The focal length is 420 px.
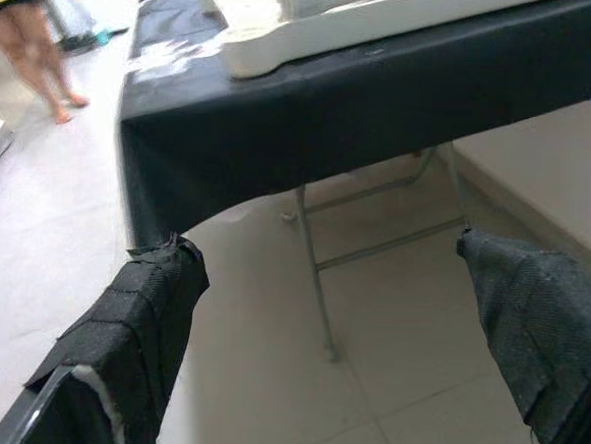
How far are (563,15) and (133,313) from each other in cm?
44.6

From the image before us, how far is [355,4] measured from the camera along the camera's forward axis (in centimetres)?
35.9

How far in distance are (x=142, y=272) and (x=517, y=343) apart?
0.238 feet

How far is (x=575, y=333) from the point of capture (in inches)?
2.48

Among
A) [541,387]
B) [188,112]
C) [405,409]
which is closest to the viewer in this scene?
[541,387]

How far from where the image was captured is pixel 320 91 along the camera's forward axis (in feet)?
1.164

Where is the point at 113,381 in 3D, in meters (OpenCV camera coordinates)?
(-0.027, 0.024, 0.063)

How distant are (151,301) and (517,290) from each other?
6.8cm

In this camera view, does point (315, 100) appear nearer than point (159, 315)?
No

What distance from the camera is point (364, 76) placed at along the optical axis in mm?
356

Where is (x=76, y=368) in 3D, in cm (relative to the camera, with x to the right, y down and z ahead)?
(-3.2, 2.1, 6.1)

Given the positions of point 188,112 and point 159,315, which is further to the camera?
point 188,112

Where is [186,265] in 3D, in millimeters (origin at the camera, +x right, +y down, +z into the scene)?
(-24, 9, 91)

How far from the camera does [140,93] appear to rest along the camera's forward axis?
0.375 meters

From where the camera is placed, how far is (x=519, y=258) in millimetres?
80

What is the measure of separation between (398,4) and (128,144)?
260 mm

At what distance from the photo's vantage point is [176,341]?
83 millimetres

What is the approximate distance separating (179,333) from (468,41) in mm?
373

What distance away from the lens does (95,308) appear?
0.239 ft

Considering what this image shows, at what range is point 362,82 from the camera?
0.358 m

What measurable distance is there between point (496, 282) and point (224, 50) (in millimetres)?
335

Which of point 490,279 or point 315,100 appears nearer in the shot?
point 490,279

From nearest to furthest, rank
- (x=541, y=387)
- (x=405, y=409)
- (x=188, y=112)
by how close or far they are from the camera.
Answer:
(x=541, y=387), (x=188, y=112), (x=405, y=409)
